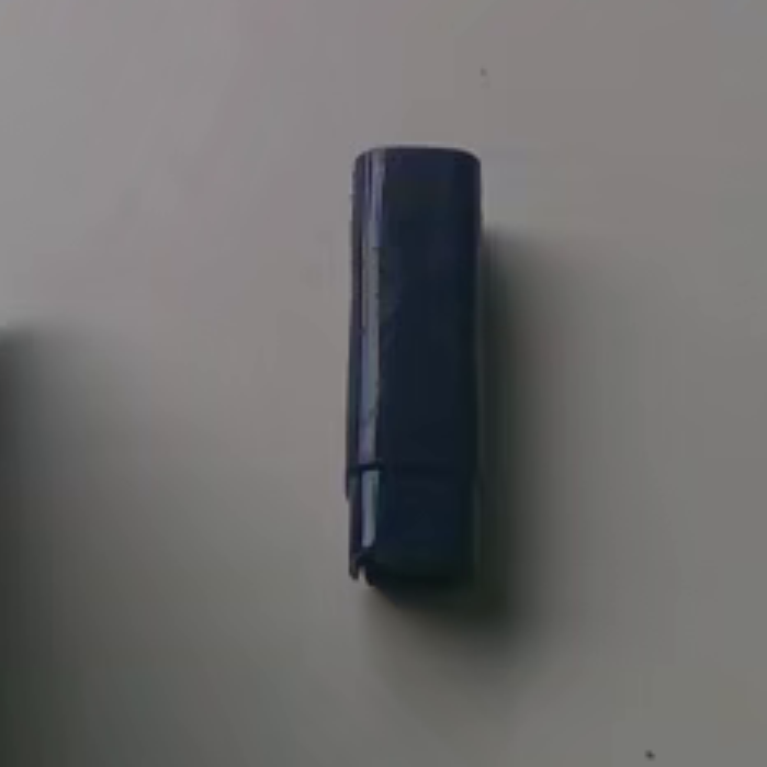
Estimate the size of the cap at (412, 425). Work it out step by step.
True size ~ 3.4 cm
Endpoints: (411, 591), (416, 150)
Apparent size = sqrt((416 - 411)**2 + (591 - 150)**2) = 441 px
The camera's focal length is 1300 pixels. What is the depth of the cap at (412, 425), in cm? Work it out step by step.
Distance = focal length * true size / apparent size = 1300 * 3.4 / 441 = 10.0 cm
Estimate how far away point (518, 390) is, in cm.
10.2
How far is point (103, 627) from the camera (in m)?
0.093
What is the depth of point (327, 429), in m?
0.101
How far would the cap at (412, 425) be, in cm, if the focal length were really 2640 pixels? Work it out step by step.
Distance = focal length * true size / apparent size = 2640 * 3.4 / 441 = 20.4 cm
